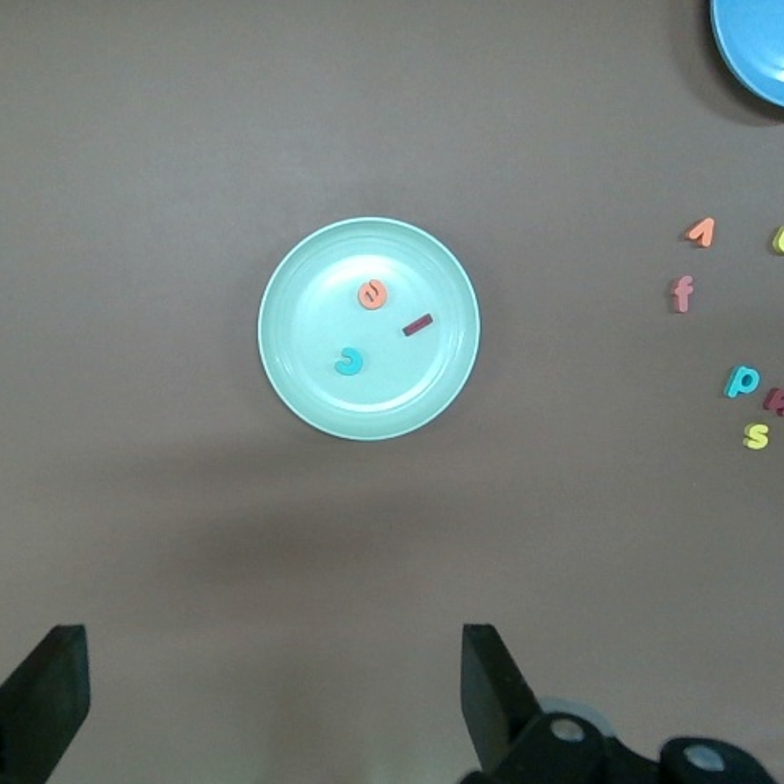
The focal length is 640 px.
Left or right of the claw is the green plate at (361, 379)? right
distance camera the green plate
Measure in m. No need to be exact. 0.59
